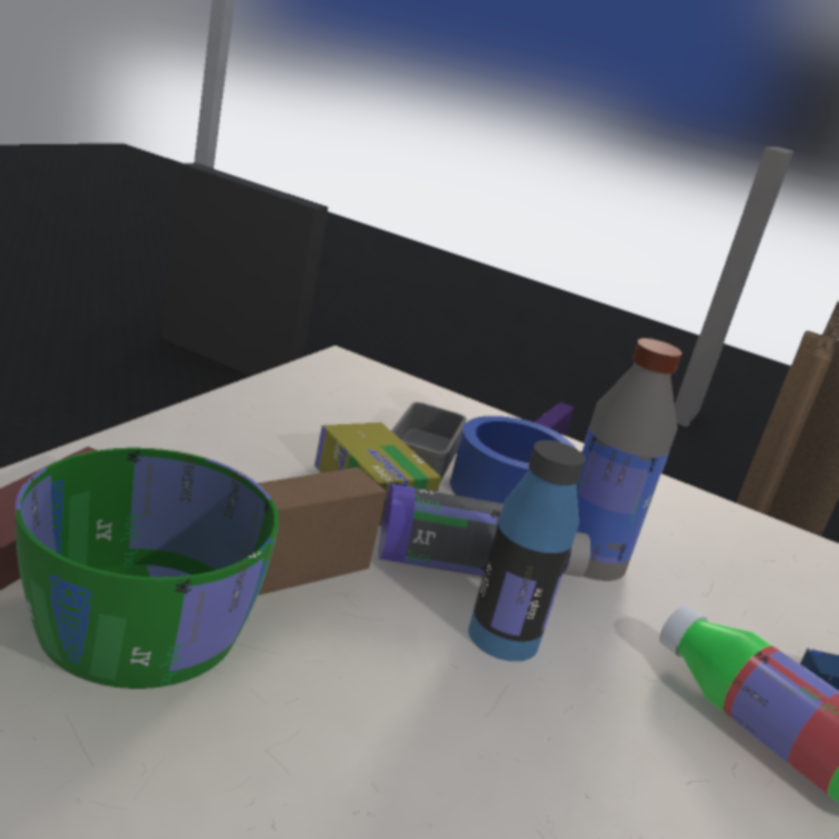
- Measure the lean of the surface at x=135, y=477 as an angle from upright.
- 5 deg
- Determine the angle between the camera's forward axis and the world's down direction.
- 67 deg
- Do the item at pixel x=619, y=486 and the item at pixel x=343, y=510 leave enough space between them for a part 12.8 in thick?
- No
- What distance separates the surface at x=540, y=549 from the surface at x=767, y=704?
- 6.0 in
